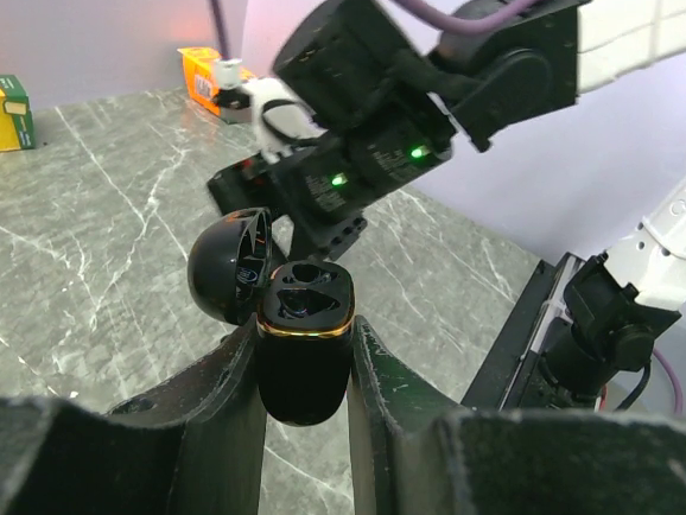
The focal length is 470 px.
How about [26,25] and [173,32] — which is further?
[173,32]

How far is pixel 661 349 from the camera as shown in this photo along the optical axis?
0.617 meters

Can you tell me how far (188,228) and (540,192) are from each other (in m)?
0.526

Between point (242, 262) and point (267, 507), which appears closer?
point (242, 262)

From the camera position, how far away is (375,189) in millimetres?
311

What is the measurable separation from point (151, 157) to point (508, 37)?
543mm

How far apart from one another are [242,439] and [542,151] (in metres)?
0.713

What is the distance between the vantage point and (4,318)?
395 mm

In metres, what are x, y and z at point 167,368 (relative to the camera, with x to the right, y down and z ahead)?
(-0.154, 0.098, 0.402)

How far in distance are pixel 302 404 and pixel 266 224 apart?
0.165ft

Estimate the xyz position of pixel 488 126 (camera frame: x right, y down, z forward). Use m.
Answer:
(0.082, -0.074, 0.265)

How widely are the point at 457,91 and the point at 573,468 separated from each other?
0.252m

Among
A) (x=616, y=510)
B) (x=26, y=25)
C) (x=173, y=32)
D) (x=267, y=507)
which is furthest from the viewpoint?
(x=173, y=32)

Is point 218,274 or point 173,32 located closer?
point 218,274

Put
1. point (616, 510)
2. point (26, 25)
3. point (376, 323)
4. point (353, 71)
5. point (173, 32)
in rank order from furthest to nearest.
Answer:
point (173, 32), point (26, 25), point (376, 323), point (353, 71), point (616, 510)

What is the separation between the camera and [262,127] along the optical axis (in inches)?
13.44

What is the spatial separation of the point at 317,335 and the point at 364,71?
18.7cm

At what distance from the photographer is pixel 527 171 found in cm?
72.4

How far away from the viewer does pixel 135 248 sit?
50.4 cm

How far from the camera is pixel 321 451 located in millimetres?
381

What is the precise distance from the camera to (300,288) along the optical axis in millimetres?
122

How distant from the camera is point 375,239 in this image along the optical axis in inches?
25.26

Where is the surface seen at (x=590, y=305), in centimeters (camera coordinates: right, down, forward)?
(23.4, 4.6, 44.1)
